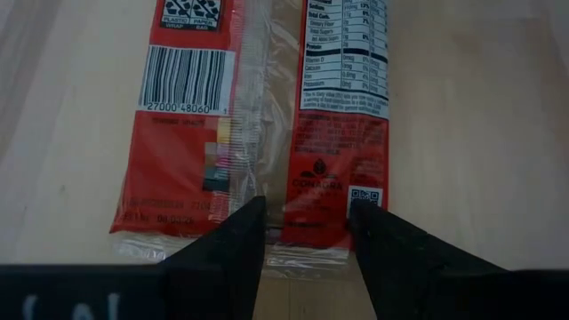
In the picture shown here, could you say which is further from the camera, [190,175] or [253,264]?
[190,175]

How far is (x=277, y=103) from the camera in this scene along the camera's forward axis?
0.111 m

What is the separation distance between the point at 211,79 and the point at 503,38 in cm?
13.5

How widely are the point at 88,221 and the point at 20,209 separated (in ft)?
0.091

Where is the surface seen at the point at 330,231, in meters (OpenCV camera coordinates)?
(0.016, 0.024, 0.103)

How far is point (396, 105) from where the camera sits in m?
0.127

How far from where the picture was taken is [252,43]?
11.6 cm

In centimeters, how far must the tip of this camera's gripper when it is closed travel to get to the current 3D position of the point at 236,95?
5.4

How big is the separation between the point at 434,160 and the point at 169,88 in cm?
11.1

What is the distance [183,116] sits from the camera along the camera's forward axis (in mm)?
109

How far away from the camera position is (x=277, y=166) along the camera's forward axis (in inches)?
4.18

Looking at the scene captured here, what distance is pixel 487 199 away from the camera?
0.116m

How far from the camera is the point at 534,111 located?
0.124 meters

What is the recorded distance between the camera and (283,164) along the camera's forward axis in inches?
4.17

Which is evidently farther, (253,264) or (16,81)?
(16,81)

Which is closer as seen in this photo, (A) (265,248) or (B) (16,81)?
(A) (265,248)

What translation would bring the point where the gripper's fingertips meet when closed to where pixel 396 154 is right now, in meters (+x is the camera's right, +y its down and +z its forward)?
(0.037, -0.023, 0.012)

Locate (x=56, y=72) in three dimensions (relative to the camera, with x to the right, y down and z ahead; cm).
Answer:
(-10.6, -4.2, 13.2)

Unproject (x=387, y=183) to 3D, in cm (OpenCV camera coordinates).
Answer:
(3.7, 0.8, 10.4)

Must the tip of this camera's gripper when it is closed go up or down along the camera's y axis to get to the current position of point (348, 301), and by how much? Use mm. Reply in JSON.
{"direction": "down", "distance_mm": 36}

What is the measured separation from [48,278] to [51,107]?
0.127 meters

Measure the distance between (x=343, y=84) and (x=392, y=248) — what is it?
6.2 centimetres

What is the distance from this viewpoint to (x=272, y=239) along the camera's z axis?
102 mm

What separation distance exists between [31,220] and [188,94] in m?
0.083

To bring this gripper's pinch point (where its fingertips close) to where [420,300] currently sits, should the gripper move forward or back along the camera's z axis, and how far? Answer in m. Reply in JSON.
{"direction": "back", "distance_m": 0.047}
